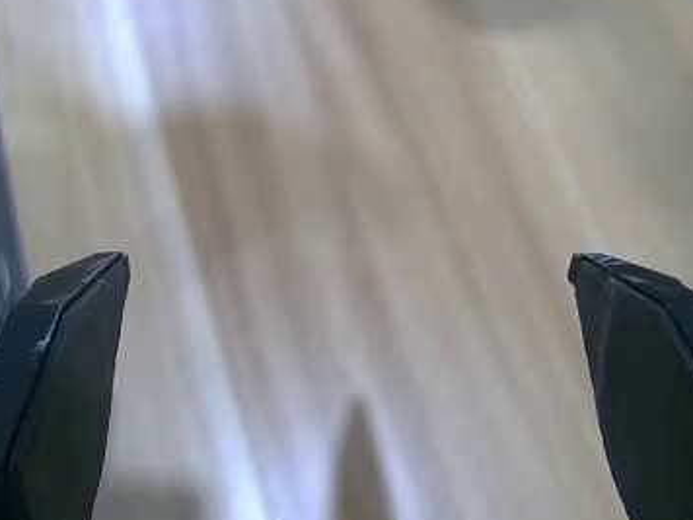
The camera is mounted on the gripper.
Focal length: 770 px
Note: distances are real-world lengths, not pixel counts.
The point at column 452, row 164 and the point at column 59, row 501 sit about 21.2 cm from each other.
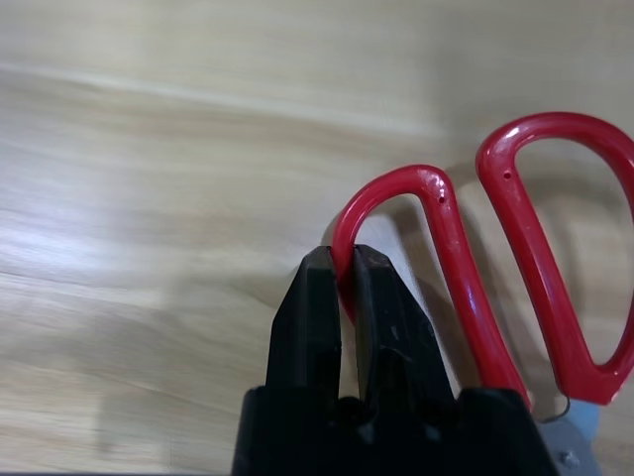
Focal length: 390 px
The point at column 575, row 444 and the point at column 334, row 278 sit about 8.3 cm from each other.
